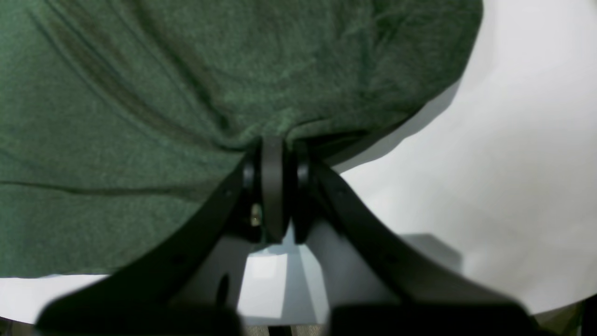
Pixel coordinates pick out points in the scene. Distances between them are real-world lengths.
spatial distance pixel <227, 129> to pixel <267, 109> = 27 mm
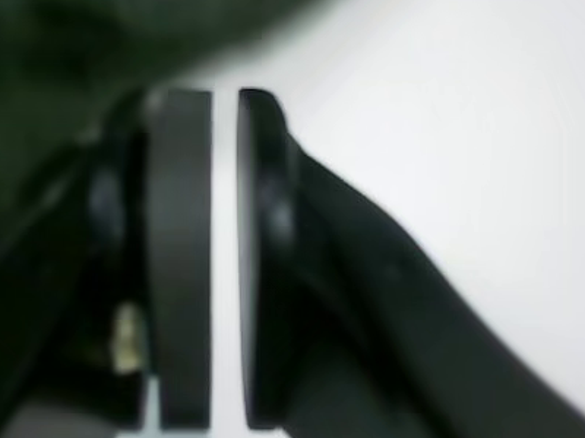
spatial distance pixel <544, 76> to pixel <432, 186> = 37 mm
